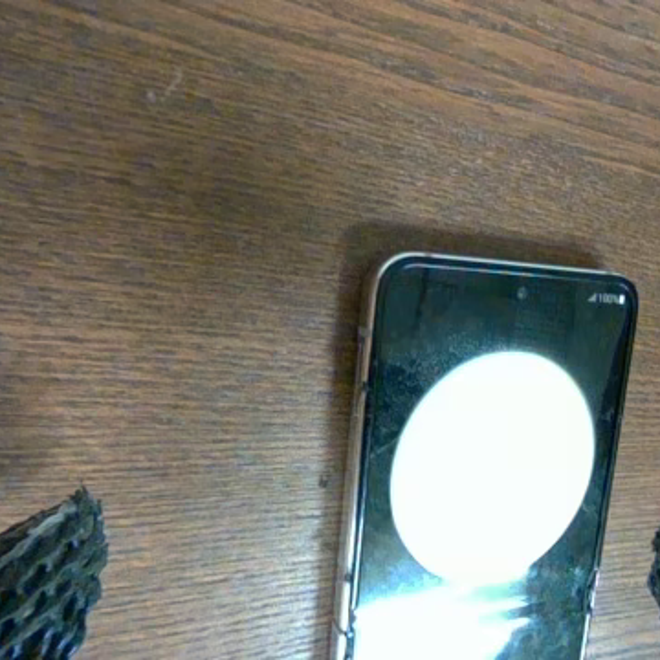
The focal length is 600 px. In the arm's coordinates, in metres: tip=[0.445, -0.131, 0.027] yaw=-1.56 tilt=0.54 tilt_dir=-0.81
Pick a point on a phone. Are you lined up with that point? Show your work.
Phone: pixel (494, 338)
Spot straight below the gripper: (319, 471)
Offset right in the image: about 0.037 m
Offset up in the image: about 0.029 m
Image right, in the arm's axes = (cos(yaw), sin(yaw)) = (cos(-1.56), sin(-1.56)) = (0.011, -1.000)
Image up, in the arm's axes = (-sin(yaw), cos(yaw)) = (1.000, 0.011)
Move = offset right * image right + offset up * image up = 0.037 * (0.011, -1.000) + 0.029 * (1.000, 0.011) = (0.029, -0.037) m
New position = tip + move = (0.445, -0.131) + (0.029, -0.037) = (0.474, -0.168) m
Length of the move = sqrt(0.029^2 + (-0.037)^2) = 0.047 m
Lined up (within 0.02 m)? 0.047 >= 0.02, so no
